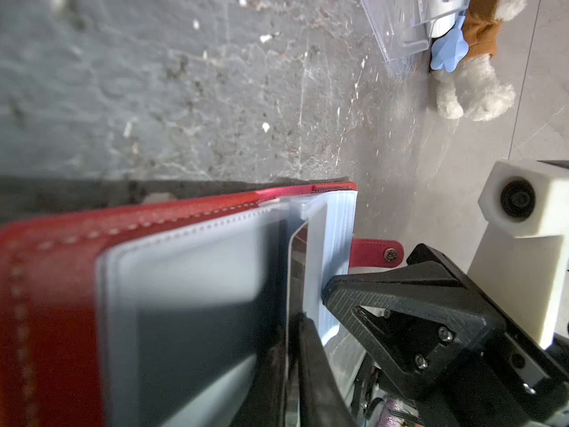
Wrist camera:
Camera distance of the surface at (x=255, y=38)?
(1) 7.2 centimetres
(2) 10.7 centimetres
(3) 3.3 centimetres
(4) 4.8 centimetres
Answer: (1) 7.2 centimetres
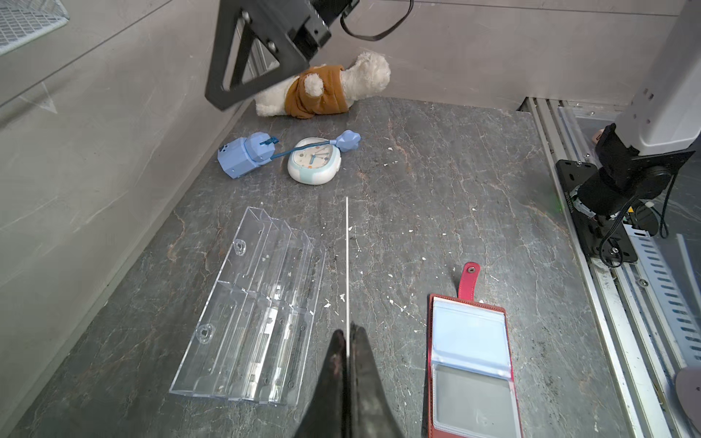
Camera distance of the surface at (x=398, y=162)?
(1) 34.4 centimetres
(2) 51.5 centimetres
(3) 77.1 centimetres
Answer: (2) 51.5 centimetres
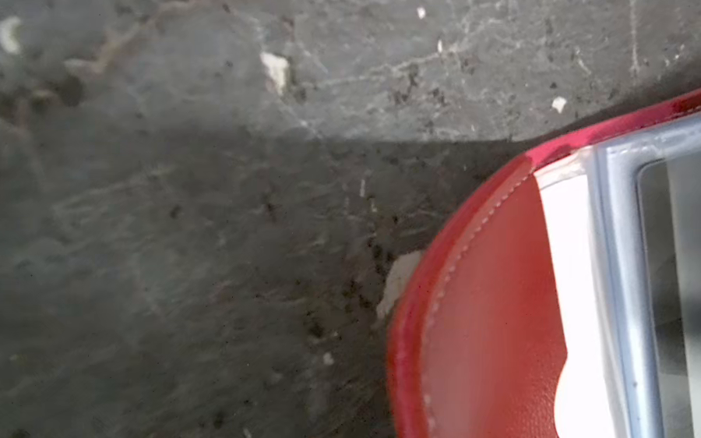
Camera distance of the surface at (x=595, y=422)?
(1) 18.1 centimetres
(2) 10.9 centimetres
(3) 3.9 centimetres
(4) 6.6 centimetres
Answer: (2) 10.9 centimetres
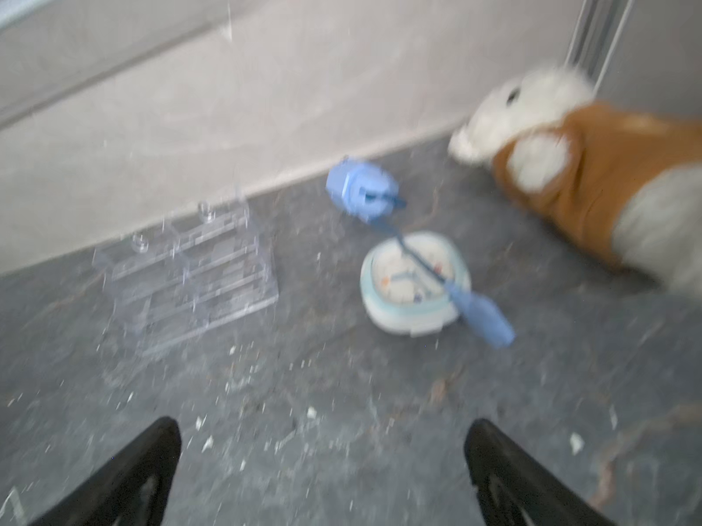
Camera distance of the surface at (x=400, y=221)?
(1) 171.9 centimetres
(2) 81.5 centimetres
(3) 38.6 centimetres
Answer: (3) 38.6 centimetres
